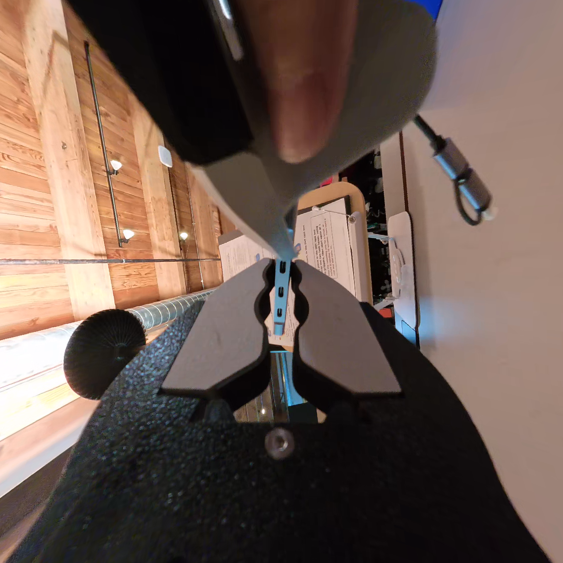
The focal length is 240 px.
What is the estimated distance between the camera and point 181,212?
4.32 m

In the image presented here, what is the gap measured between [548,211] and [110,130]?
4.18 meters

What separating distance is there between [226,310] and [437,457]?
2.81 inches

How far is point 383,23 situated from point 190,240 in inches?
190.68

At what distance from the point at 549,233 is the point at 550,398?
11.9 cm

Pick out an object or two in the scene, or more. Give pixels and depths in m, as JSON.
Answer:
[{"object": "white table", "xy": [502, 335], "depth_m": 0.214}]

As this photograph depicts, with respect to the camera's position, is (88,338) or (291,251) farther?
(88,338)

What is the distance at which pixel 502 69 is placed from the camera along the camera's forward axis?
183mm

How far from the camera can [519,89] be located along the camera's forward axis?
0.17 m

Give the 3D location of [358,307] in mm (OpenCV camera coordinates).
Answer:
(30, 10, 91)

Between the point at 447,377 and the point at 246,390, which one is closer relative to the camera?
the point at 246,390

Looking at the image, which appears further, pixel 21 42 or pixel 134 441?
pixel 21 42

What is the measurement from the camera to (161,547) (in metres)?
0.04

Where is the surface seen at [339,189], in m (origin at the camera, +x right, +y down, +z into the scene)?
(0.106, -0.167, 0.429)

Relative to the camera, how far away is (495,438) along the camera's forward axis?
0.793ft

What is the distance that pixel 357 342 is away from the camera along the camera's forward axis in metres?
0.08

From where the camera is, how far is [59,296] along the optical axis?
2297mm

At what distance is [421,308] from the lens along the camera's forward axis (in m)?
0.41
